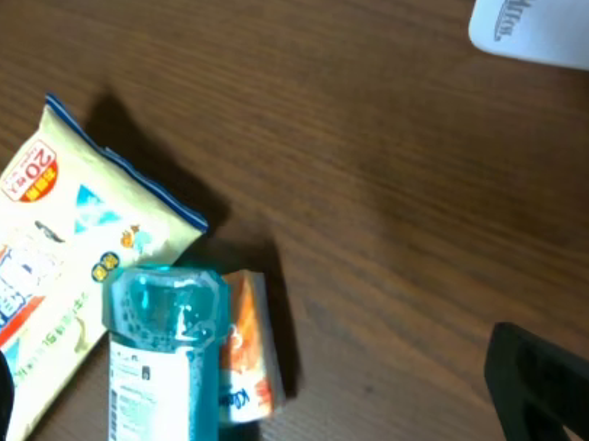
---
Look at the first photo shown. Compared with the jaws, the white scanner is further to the right in the image.
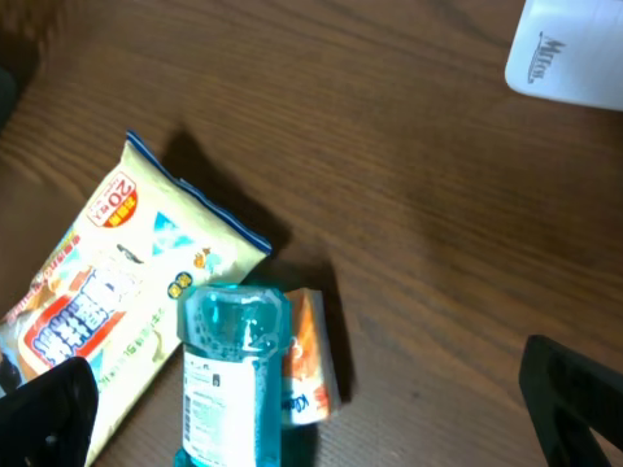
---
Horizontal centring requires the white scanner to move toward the left.
